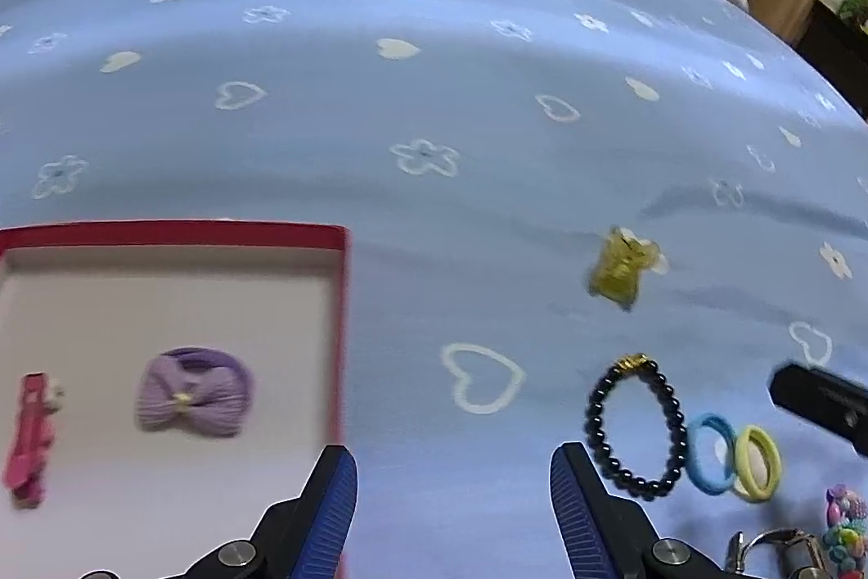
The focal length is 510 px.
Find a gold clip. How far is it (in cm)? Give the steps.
Pixel: (622, 268)
Endpoints: (608, 301), (639, 238)
Size in pixels = sqrt((639 - 608)^2 + (301 - 238)^2) = 70 px
Physical size: about 4.0 cm
Distance from the camera = focal length * physical size / size in pixels = 510 * 4.0 / 70 = 29.1 cm
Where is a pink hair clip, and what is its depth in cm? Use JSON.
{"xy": [29, 452], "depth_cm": 15.1}
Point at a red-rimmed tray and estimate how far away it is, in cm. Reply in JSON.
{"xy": [344, 341], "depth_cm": 22.1}
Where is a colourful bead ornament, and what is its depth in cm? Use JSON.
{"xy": [843, 534], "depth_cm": 20.2}
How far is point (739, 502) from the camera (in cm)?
21.2
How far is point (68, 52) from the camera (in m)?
0.320
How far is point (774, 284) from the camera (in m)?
0.319
